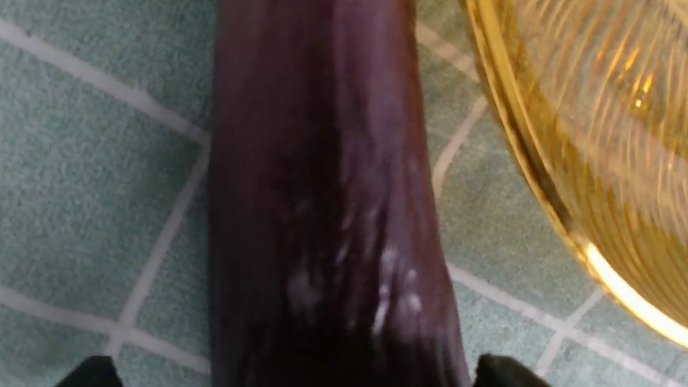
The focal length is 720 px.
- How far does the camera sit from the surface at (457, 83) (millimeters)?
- 153 mm
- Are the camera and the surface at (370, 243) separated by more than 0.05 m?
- yes
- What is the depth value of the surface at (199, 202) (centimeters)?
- 13.3 cm
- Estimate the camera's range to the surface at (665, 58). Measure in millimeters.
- 165 mm
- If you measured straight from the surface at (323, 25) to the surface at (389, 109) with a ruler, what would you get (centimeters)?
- 1.5 cm
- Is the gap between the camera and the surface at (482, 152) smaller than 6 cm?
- no
